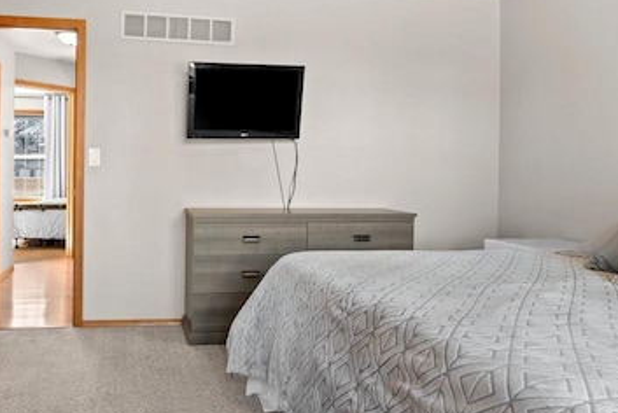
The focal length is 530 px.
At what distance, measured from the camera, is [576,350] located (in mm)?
1283

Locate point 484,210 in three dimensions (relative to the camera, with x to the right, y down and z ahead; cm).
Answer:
(129, 2, 438)

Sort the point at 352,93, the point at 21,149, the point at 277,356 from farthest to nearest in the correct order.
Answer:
the point at 21,149 → the point at 352,93 → the point at 277,356

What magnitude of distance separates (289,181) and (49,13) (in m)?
2.03

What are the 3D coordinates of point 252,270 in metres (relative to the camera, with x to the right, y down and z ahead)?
(-0.37, 0.39, 3.34)

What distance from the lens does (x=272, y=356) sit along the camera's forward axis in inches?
89.6

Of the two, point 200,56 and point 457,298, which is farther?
point 200,56

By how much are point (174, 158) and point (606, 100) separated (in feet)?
8.67

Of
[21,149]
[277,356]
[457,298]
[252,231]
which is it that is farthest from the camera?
[21,149]

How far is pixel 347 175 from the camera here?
4.01m

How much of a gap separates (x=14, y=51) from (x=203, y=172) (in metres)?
3.46

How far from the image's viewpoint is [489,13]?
4.27 meters

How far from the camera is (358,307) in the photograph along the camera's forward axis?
169 centimetres

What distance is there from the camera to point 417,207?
422cm

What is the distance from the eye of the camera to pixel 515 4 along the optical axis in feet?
13.5

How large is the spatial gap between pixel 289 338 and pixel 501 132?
115 inches

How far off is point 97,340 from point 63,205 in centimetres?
422

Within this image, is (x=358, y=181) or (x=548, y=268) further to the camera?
(x=358, y=181)

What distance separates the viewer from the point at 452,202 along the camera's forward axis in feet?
14.1

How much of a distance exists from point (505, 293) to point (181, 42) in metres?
2.65

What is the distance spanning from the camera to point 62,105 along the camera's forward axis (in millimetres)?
7924

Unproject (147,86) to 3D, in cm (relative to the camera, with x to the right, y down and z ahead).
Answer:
(-112, -83, 348)

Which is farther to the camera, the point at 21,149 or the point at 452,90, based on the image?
the point at 21,149
